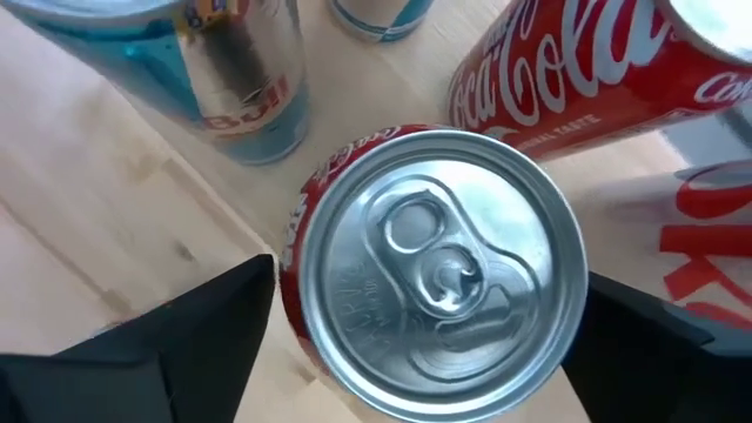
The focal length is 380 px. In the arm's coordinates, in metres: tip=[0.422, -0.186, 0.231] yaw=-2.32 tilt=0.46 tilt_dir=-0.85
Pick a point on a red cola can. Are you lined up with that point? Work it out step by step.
Red cola can: at (441, 270)
Where the gripper would land: (410, 275)
Gap right in the picture ≈ 0.000 m
Gap up in the picture ≈ 0.004 m
Picture right, in the arm's axes = (cos(yaw), sin(yaw)) = (cos(-2.32), sin(-2.32)) = (-0.681, -0.732)
Picture up, in the arm's axes = (-sin(yaw), cos(yaw)) = (0.732, -0.681)
Move = gap right × picture right + gap up × picture up = 0.000 × (-0.681, -0.732) + 0.004 × (0.732, -0.681) = (0.003, -0.003) m
Target = tip + move = (0.422, -0.186) + (0.003, -0.003) = (0.425, -0.189) m
Length of the move = √(0.003² + (-0.003)²) = 0.004 m
Lined up (within 0.02 m)? 0.004 < 0.02, so yes
